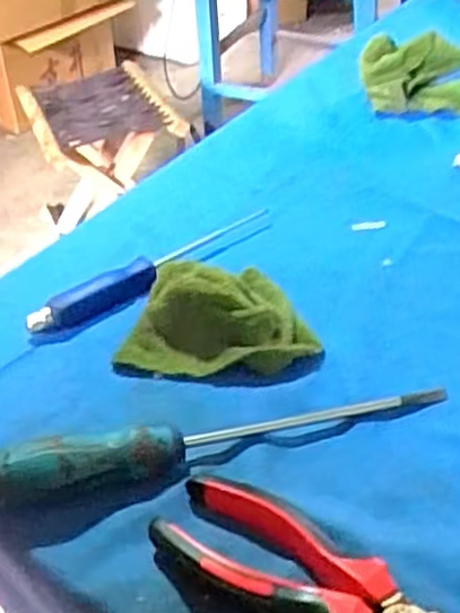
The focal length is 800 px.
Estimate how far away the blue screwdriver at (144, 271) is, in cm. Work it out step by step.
Edge pixels: (25, 322), (264, 213)
Real size across the line of sight ≈ 17.6 cm
Apparent size = sqrt((264 - 25)^2 + (322 - 213)^2) = 263 px
Depth = focal length * real size / apparent size = 800 * 17.6 / 263 = 53.5 cm
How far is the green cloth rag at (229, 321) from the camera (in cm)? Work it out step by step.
Edge pixels: (130, 329), (322, 354)
Real size across the line of sight ≈ 11.6 cm
Apparent size = sqrt((322 - 130)^2 + (354 - 329)^2) = 194 px
Depth = focal length * real size / apparent size = 800 * 11.6 / 194 = 47.8 cm
